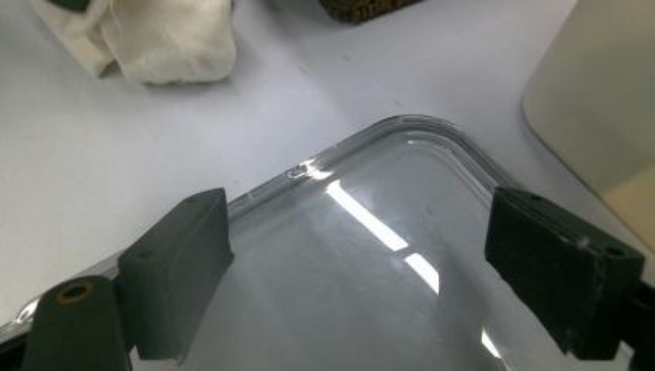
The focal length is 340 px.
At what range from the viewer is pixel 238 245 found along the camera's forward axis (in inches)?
4.70

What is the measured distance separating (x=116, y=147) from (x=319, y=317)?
0.358ft

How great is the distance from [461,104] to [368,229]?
7.4 cm

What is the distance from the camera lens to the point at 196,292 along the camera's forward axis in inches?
2.83

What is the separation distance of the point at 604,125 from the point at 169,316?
136 mm

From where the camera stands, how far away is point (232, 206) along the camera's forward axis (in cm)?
12.6

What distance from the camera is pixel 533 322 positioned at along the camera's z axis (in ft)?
0.351

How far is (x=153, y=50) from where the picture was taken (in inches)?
5.56

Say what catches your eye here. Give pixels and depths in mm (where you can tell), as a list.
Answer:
- clear lid [371,309]
- white sock [156,37]: 139 mm

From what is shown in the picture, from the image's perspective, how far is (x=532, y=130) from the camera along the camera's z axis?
14.2 cm

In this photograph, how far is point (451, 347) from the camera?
0.342 ft

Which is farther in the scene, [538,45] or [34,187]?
[538,45]

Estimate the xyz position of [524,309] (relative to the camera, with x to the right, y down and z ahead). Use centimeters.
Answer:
(6.5, 4.1, 10.9)

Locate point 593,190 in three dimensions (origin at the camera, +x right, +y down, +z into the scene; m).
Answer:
(0.100, 0.002, 0.125)

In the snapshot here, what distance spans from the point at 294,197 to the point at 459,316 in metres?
0.070

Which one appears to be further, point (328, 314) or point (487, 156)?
point (487, 156)

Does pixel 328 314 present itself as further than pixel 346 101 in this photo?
No

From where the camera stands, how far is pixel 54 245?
0.121 meters
